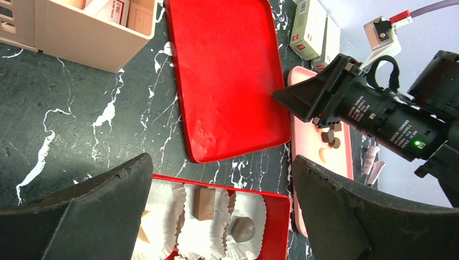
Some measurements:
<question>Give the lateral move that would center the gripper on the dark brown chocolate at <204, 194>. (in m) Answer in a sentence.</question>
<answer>In the left-right direction, the dark brown chocolate at <204, 194> is displaced from the claw by 0.021m to the left.</answer>
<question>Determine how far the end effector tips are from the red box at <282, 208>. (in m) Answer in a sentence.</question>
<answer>The distance from the fingertips to the red box at <282, 208> is 0.191m.</answer>
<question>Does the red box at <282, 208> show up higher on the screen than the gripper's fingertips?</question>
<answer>No.</answer>
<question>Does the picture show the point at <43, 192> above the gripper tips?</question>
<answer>No.</answer>
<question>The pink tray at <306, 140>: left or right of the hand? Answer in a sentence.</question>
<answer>The side of the gripper that the pink tray at <306, 140> is on is the right.</answer>
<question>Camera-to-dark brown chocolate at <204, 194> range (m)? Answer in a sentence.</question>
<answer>Along the camera's viewing axis, the dark brown chocolate at <204, 194> is 0.270m out.</answer>
